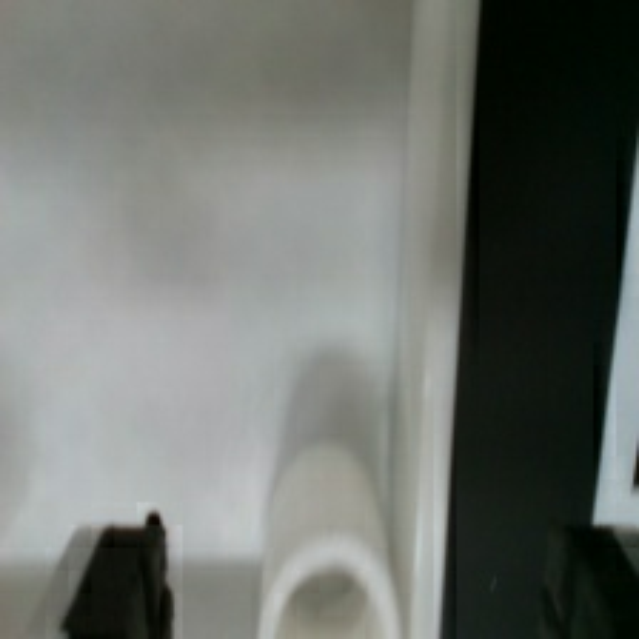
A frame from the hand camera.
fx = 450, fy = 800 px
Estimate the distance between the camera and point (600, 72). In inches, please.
4.6
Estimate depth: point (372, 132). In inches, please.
4.6
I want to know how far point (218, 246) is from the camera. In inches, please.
4.7
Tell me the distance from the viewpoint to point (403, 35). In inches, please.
4.4
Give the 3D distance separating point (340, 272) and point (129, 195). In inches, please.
2.2
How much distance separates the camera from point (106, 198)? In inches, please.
4.5
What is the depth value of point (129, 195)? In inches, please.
4.5
